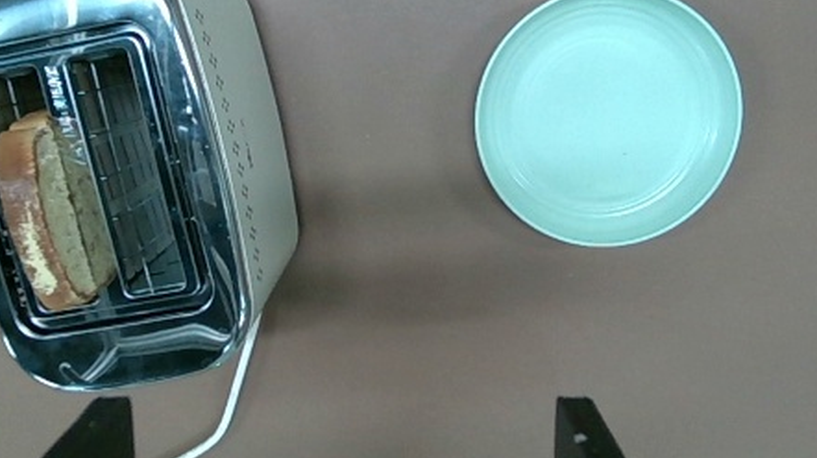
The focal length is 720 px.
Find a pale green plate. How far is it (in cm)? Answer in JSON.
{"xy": [610, 104], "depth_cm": 55.0}
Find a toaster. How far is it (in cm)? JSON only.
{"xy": [137, 50], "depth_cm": 38.0}
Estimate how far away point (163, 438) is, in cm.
61.7
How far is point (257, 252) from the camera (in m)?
0.438
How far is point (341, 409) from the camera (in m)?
0.608
